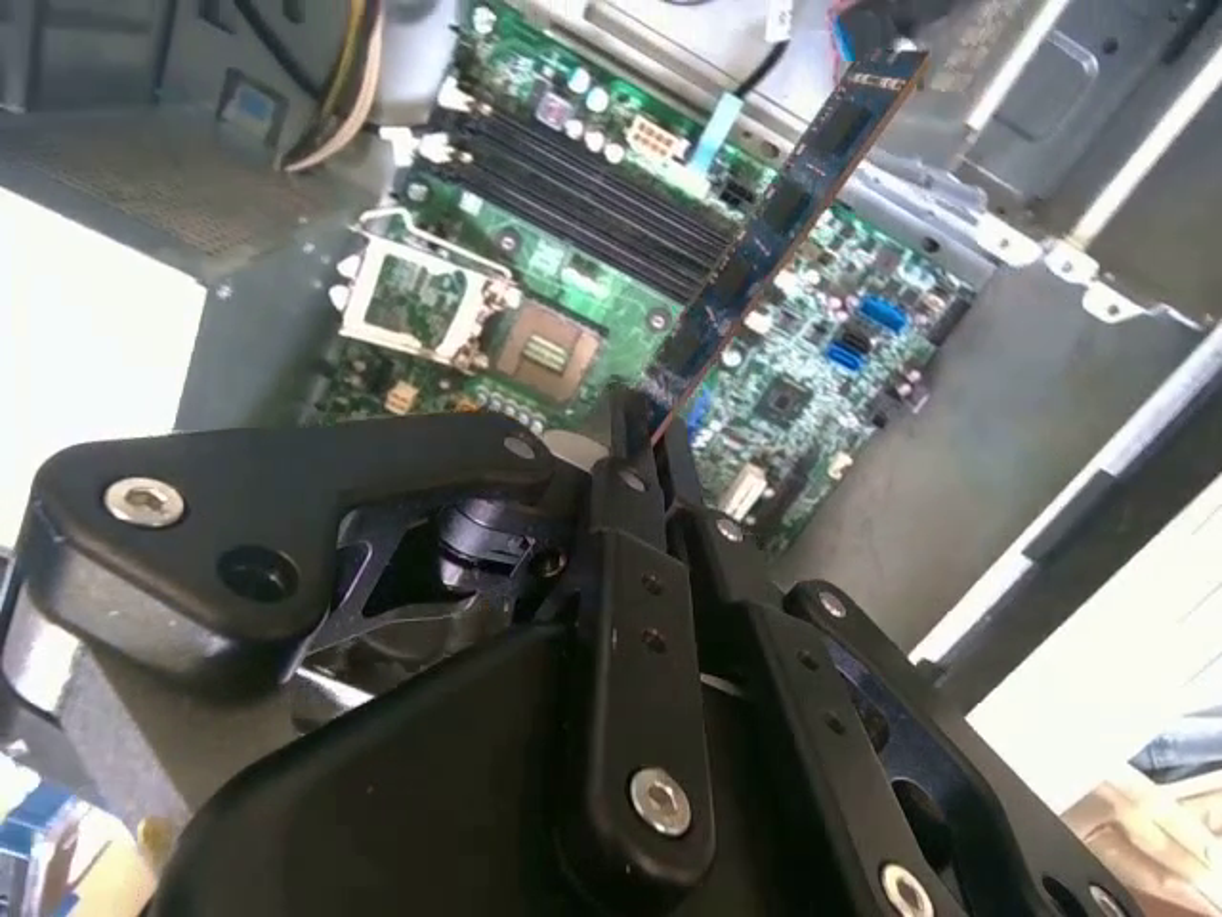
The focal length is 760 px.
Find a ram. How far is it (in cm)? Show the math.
Location: (795, 213)
Endpoints: (654, 394), (897, 56)
Span in the image = sqrt((897 - 654)^2 + (394 - 56)^2) = 416 px
Physical span: about 7.6 cm
Distance = focal length * physical span / span in the image = 760 * 7.6 / 416 = 13.9 cm
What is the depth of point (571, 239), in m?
0.325
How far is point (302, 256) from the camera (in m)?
0.266
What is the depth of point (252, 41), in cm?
30.7
